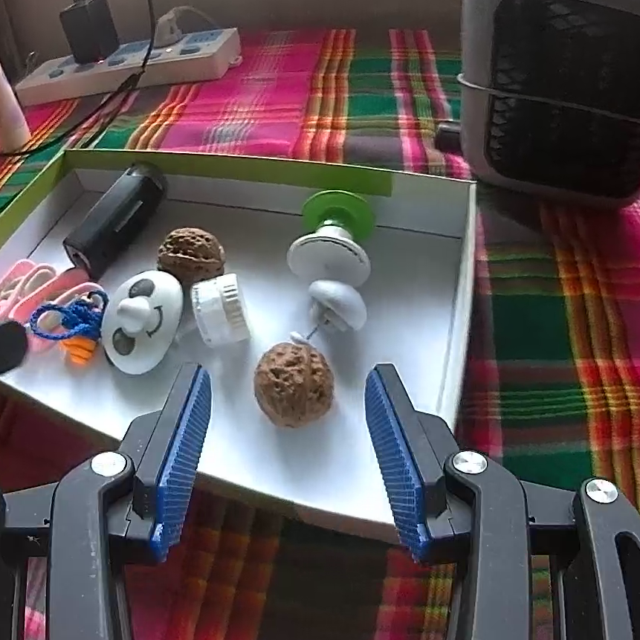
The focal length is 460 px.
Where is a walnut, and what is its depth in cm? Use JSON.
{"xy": [293, 377], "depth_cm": 14.8}
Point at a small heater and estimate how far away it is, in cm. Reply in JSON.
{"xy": [569, 41], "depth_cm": 15.6}
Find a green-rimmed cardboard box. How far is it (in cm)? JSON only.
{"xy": [317, 471], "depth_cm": 14.7}
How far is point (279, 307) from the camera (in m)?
0.198
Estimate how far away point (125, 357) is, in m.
0.176
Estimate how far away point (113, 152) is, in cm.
24.7
